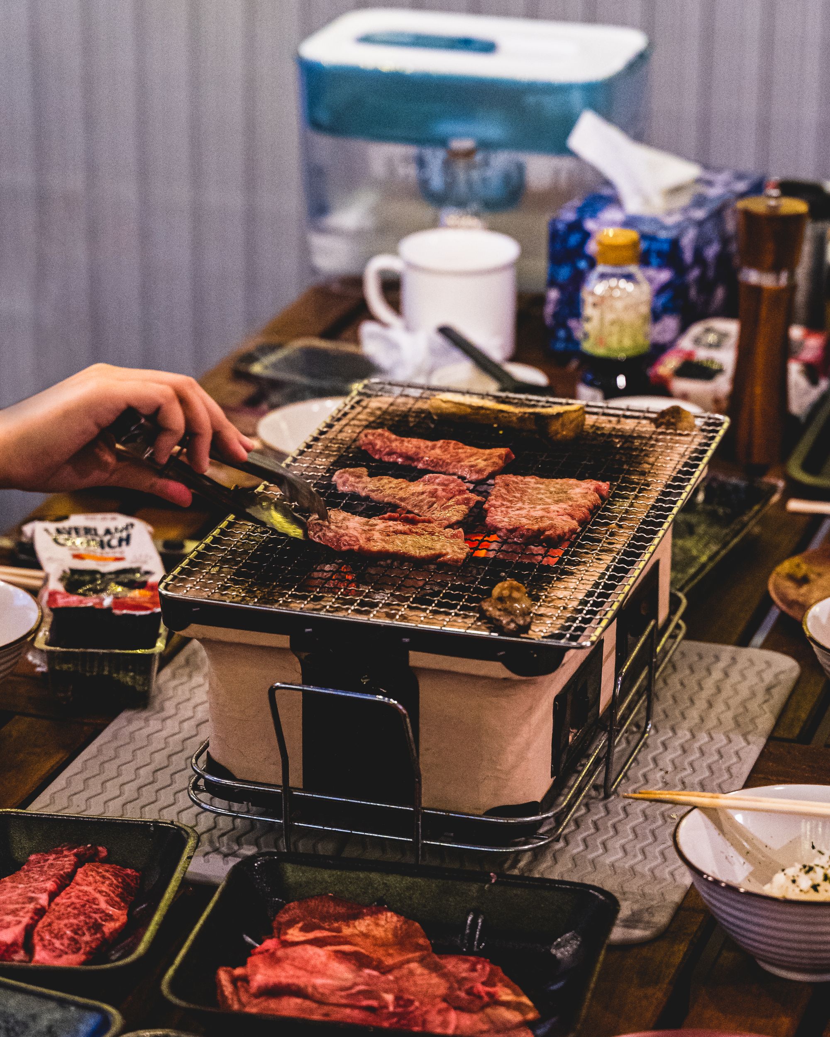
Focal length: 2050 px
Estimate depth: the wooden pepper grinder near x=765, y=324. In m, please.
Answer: 1.52
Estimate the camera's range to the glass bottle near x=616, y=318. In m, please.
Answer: 1.53
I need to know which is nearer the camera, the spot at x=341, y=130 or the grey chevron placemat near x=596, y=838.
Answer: grey chevron placemat near x=596, y=838
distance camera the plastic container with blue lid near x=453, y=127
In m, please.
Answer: 1.82
